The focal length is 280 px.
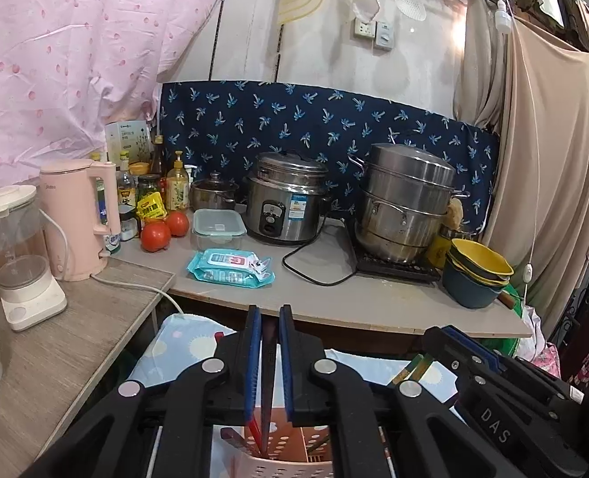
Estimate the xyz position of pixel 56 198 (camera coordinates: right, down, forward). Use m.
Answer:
(-0.452, -0.080, 0.375)

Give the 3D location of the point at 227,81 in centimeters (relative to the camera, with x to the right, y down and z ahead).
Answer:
(-24.7, -61.6, 92.0)

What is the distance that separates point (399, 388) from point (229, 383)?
4.8 cm

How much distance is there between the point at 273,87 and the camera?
0.92 m

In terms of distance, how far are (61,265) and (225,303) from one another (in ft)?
1.24

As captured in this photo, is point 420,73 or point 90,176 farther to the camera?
point 420,73

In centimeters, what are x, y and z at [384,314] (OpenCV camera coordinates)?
(22.0, 18.0, 62.2)

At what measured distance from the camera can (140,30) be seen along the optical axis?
0.61 m

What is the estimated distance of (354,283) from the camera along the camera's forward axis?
0.73 m

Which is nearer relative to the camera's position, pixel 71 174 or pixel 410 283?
pixel 71 174

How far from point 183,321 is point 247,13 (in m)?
1.21

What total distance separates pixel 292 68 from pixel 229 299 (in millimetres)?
948

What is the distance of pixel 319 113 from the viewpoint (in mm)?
955

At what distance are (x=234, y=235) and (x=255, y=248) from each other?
105 mm

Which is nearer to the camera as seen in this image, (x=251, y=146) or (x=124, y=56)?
(x=124, y=56)

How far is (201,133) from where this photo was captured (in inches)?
40.43

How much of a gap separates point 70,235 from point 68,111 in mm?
373

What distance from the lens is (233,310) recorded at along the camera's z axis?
23.01 inches

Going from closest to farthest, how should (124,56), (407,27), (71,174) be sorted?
(71,174) < (124,56) < (407,27)

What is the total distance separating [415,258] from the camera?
786mm

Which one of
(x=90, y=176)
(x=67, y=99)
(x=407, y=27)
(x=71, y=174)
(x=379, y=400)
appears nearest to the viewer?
(x=379, y=400)

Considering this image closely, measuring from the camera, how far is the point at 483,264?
0.76 meters

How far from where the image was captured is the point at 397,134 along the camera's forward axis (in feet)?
3.17
